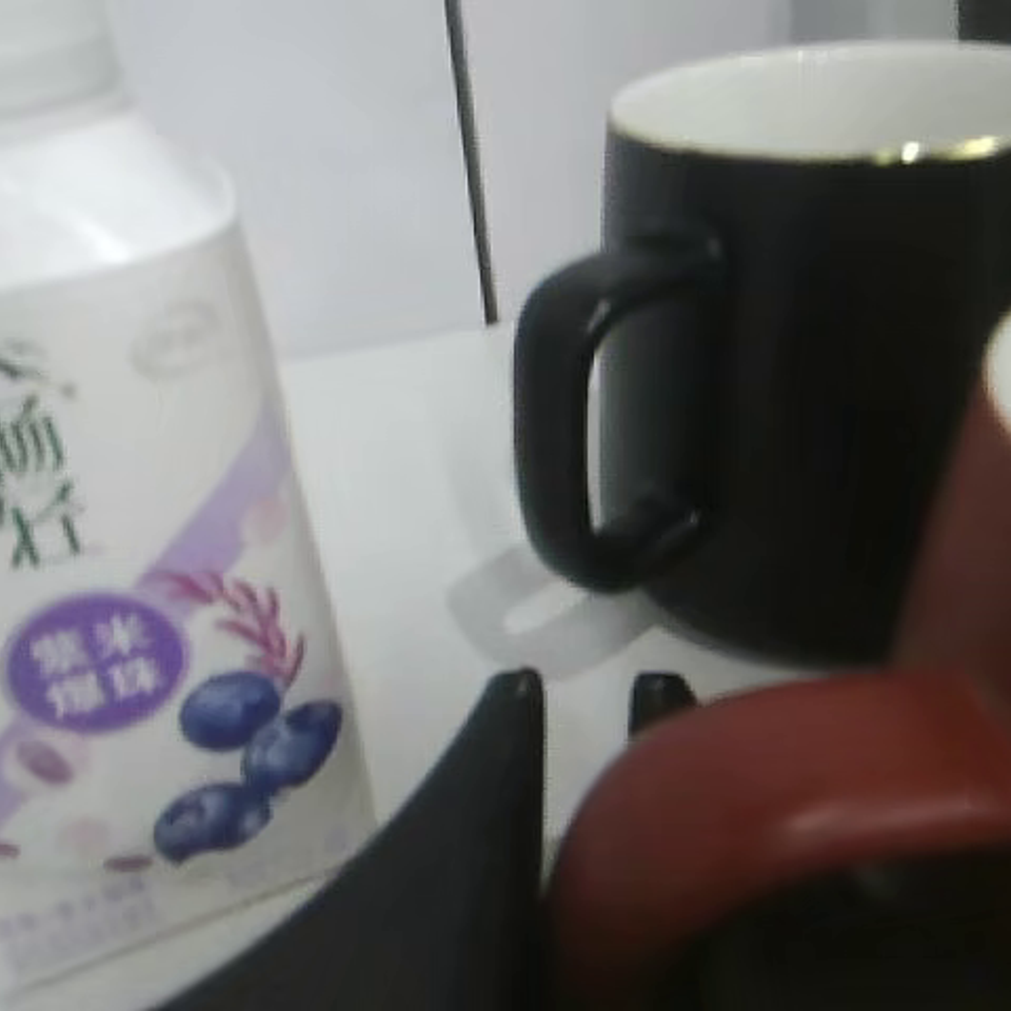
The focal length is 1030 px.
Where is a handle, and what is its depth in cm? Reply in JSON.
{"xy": [755, 795], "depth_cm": 6.9}
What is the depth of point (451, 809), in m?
0.086
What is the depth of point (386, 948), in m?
0.067
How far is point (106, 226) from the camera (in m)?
0.106
